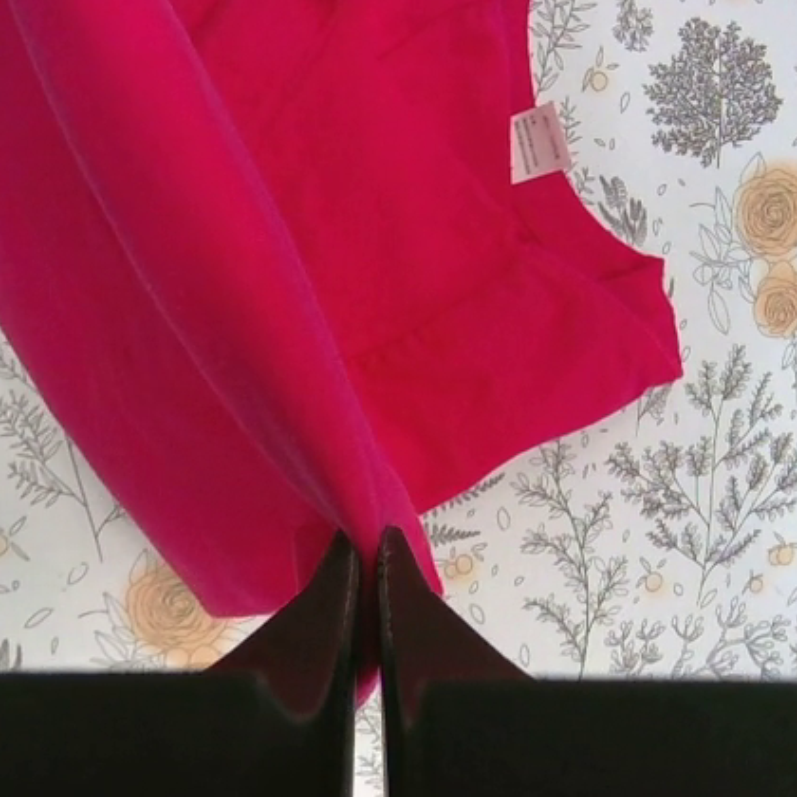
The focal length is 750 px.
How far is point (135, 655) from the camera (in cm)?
31.5
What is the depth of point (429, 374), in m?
0.307
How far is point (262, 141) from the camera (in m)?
0.284
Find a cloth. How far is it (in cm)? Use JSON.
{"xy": [325, 222], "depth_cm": 29.2}
